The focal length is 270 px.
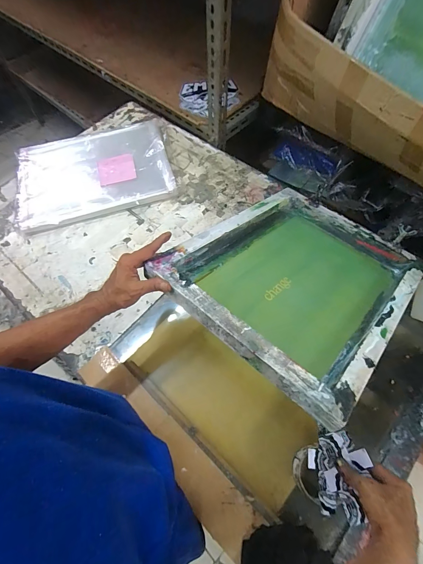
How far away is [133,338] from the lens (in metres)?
0.601

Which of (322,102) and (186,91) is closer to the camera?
(322,102)

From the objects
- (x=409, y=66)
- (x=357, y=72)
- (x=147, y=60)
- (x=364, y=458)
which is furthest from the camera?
(x=147, y=60)

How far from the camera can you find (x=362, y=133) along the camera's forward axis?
58.9 centimetres

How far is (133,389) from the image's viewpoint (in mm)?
541

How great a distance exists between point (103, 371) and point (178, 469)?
23.8 centimetres

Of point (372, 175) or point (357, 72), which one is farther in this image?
point (372, 175)

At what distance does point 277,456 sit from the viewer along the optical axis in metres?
0.514

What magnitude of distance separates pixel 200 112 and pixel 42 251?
2.058ft

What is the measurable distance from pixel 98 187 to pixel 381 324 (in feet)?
2.436

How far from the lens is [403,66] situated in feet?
1.868

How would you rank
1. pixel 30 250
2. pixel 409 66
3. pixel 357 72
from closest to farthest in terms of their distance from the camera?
pixel 357 72 → pixel 409 66 → pixel 30 250

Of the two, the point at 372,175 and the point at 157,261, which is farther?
the point at 372,175

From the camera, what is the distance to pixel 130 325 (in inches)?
24.11

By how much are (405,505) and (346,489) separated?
0.281ft

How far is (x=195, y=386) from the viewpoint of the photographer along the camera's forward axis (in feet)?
1.845

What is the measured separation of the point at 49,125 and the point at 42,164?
158.0cm

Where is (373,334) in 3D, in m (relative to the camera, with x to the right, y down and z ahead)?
(0.257, 0.085, 0.430)

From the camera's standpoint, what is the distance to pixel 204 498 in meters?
0.453

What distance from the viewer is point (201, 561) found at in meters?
1.001

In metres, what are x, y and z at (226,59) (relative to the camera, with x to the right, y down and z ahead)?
(0.037, -0.533, 0.675)

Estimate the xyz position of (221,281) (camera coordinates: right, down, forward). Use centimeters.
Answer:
(1.9, 0.0, 50.6)

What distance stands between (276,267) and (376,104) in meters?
0.345
